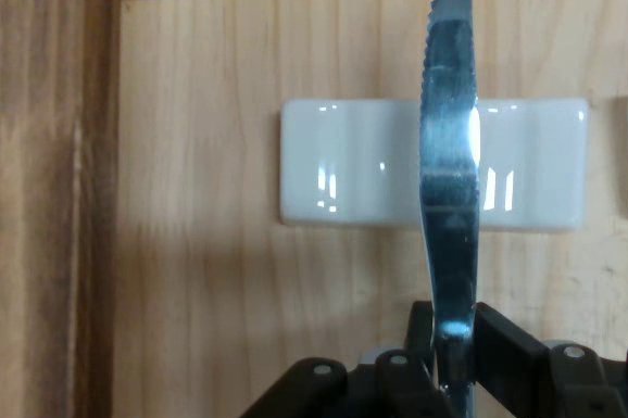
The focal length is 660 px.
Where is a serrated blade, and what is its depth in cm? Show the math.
Pixel: (438, 146)
Edges: (422, 209), (478, 209)
Apparent size = 478 − 422 = 56 px
Actual size ≈ 1.3 cm
Distance = focal length × actual size / apparent size = 660 × 1.3 / 56 = 15.3 cm
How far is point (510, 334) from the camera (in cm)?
16.5
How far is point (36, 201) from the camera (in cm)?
14.4
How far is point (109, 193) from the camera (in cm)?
15.3
